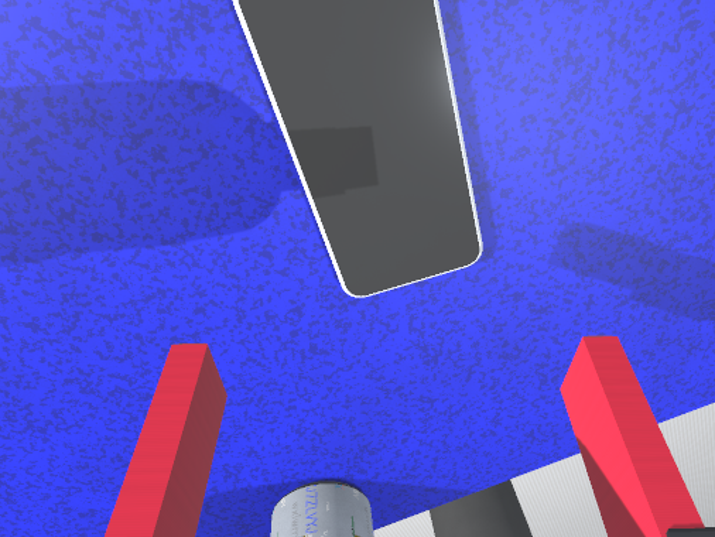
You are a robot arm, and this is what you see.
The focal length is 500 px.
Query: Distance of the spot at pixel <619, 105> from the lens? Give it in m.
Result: about 0.216 metres
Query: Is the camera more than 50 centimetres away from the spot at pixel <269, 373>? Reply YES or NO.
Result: NO
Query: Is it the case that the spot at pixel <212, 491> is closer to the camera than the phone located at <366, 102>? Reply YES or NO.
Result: NO
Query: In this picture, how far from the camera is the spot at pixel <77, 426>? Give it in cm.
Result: about 28.7 centimetres
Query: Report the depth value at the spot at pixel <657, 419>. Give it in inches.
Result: about 13.2 inches
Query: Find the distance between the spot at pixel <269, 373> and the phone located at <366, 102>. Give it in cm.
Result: about 15.7 centimetres
